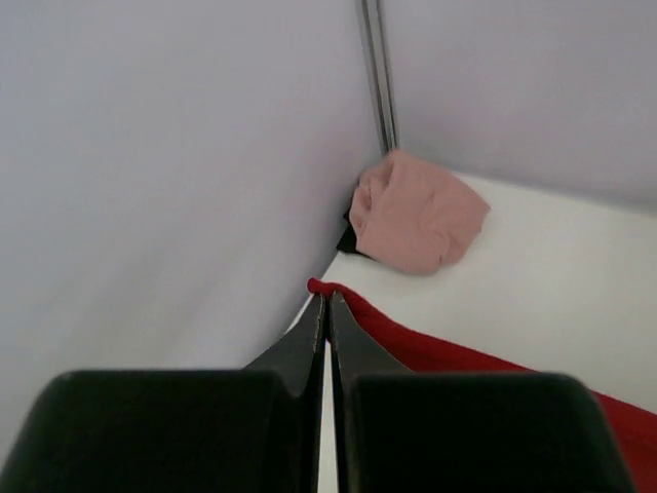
Prompt: How far is the surface at <535, 101> away from the surface at <410, 267> (metres)? Tell me briefly.
Response: The distance is about 0.317 m.

Prompt: How far is the surface at <241, 186> away from the surface at <466, 196> (metres)? Tell me briefly.
Response: The distance is about 0.385 m.

Prompt: How far is the surface at <602, 81> away from the surface at <133, 327> (metres)? Tell me briefly.
Response: The distance is about 0.666 m.

Prompt: What's the range from the camera to the surface at <602, 81> (metres)? Tell me briefly.
Response: 0.541 m, roughly.

Prompt: How far does the surface at <241, 186> lie from the point of view of this shot (metres)? Tell me briefly.
Response: Roughly 0.500 m from the viewpoint.

Prompt: How far from the camera would you say the surface at <133, 327> is (metres)? Tell me briefly.
Response: 0.421 m or so.

Prompt: From this vantage point, how far off is the surface at <535, 101> (metres)? Tell me briefly.
Response: Somewhere near 0.606 m.

Prompt: Compute the depth of the surface at <466, 196> in camera coordinates. Measure in metres. Tell me briefly.
Response: Around 0.679 m.

